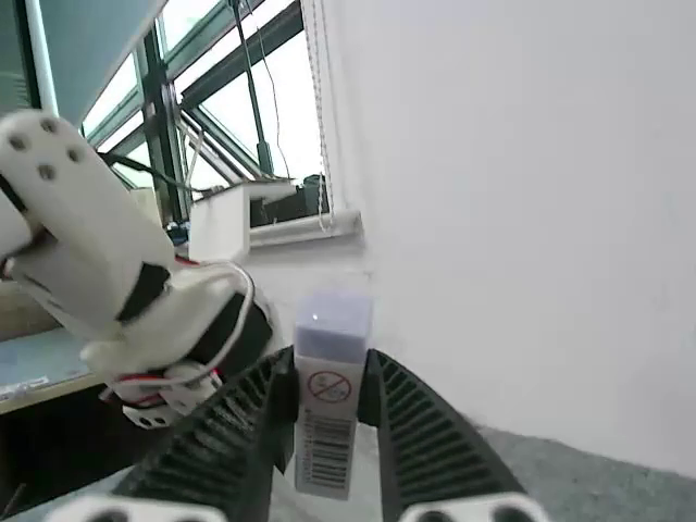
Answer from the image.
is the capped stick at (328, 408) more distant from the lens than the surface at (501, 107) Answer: No.
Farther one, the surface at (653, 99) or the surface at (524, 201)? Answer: The surface at (524, 201).
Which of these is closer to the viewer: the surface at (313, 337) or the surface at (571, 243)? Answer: The surface at (313, 337).
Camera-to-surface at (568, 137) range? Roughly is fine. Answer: ~448 millimeters.
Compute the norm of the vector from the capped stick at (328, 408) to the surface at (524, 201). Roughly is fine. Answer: ~410 millimeters.
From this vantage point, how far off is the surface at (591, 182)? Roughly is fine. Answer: ~437 millimeters.
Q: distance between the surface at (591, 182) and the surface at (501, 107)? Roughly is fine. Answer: ~121 millimeters.
